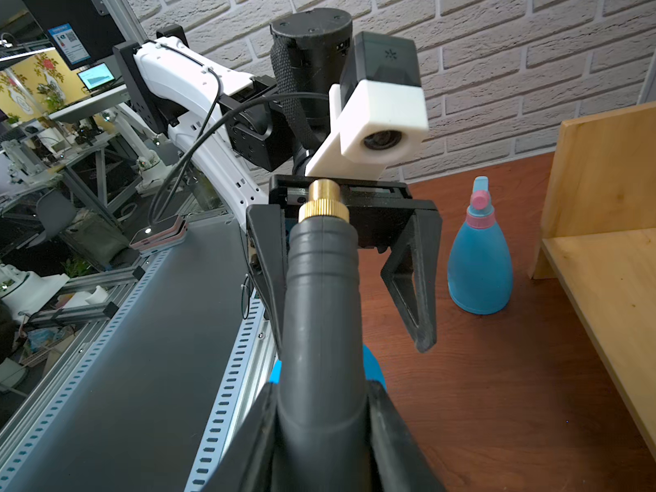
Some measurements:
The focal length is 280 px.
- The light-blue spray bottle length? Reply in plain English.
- It comes to about 18.8 cm.
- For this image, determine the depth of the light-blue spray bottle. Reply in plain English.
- Close to 36.1 cm.
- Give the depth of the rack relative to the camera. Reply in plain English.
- That's 28.4 cm.
